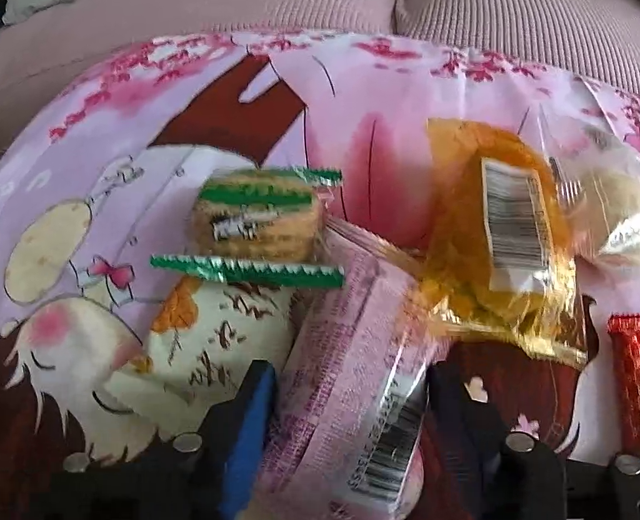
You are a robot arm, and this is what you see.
Please tell me the depth of the spot at pixel (124,14) as seen from the camera.
The depth at the spot at pixel (124,14) is 0.415 m.
The spot at pixel (390,152) or the spot at pixel (204,209): which one is farther away from the camera?
Comparing how far the spot at pixel (390,152) and the spot at pixel (204,209) are from the camera, the farther is the spot at pixel (390,152).
Distance of the spot at pixel (182,237) relative to the spot at pixel (318,96)?
The distance of the spot at pixel (318,96) from the spot at pixel (182,237) is about 0.118 m.
Work out whether the spot at pixel (318,96) or the spot at pixel (272,221) is the more distant one.
From the camera's viewpoint, the farther of the spot at pixel (318,96) and the spot at pixel (272,221) is the spot at pixel (318,96).
